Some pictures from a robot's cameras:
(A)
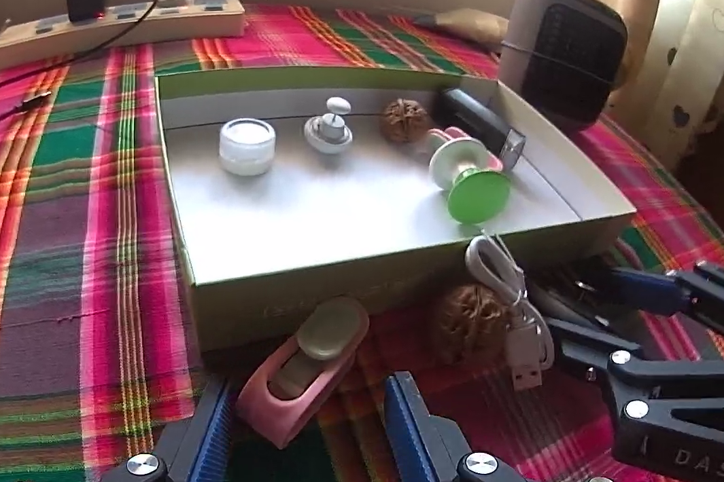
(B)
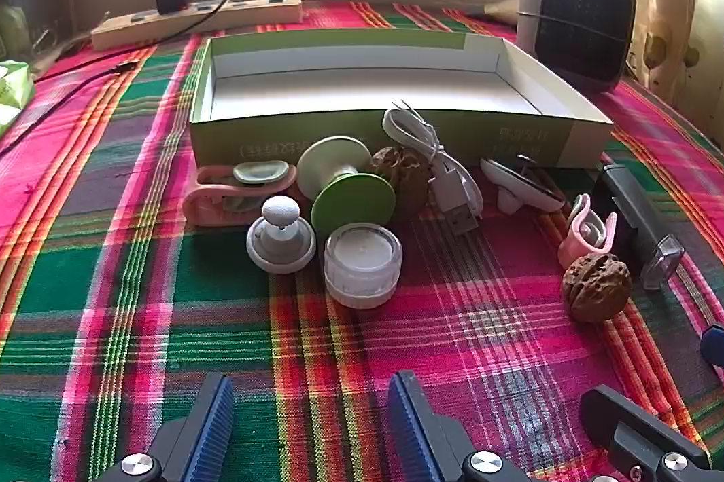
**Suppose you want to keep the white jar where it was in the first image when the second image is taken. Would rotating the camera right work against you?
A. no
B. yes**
A. no

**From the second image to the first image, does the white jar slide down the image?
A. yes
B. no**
B. no

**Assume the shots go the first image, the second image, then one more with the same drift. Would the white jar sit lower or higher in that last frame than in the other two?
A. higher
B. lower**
B. lower

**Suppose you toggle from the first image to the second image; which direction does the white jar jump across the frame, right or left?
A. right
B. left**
A. right

